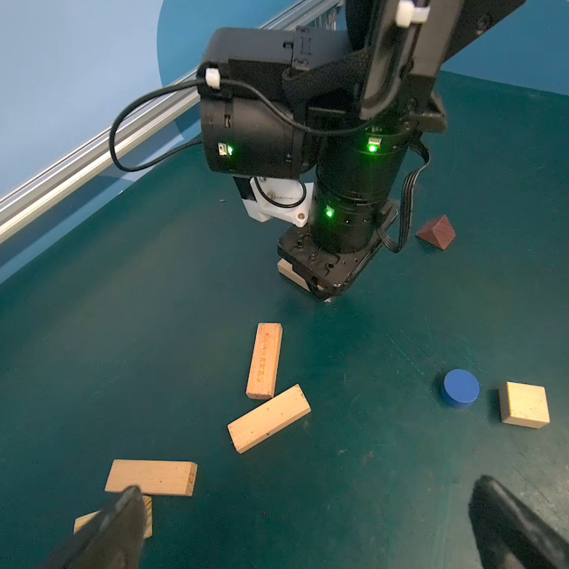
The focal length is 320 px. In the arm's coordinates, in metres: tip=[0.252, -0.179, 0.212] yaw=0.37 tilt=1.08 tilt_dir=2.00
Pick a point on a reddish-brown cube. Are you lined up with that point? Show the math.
Reddish-brown cube: pixel (436, 232)
Spot straight below the gripper: (332, 534)
Error right in the picture ≈ 0.143 m
Error up in the picture ≈ 0.280 m
Picture right, in the arm's axes = (cos(yaw), sin(yaw)) = (cos(0.37), sin(0.37)) = (0.932, 0.362)
Picture up, in the arm's axes = (-sin(yaw), cos(yaw)) = (-0.362, 0.932)
Move = error right * picture right + error up * picture up = 0.143 * (0.932, 0.362) + 0.280 * (-0.362, 0.932) = (0.032, 0.313) m
New position = tip + move = (0.252, -0.179) + (0.032, 0.313) = (0.284, 0.134) m
Length of the move = sqrt(0.032^2 + 0.313^2) = 0.315 m
Lined up (within 0.02 m)? 0.315 >= 0.02, so no
